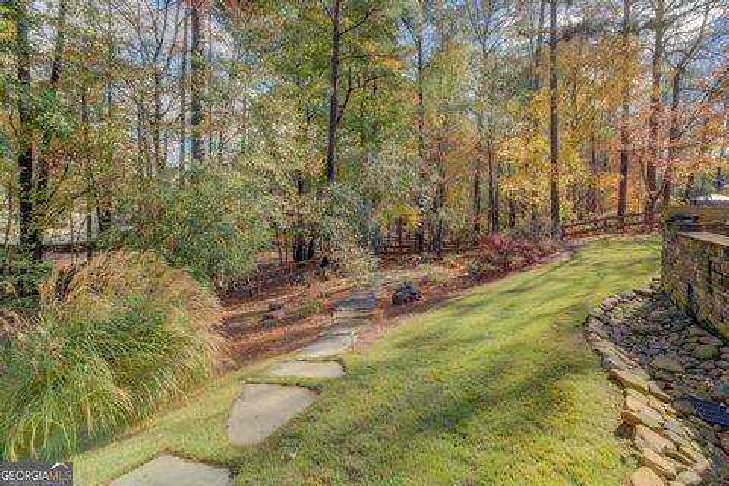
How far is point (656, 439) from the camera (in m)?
2.221
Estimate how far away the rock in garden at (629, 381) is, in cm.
284.5
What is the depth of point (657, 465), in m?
2.031
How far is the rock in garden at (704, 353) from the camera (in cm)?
351.4
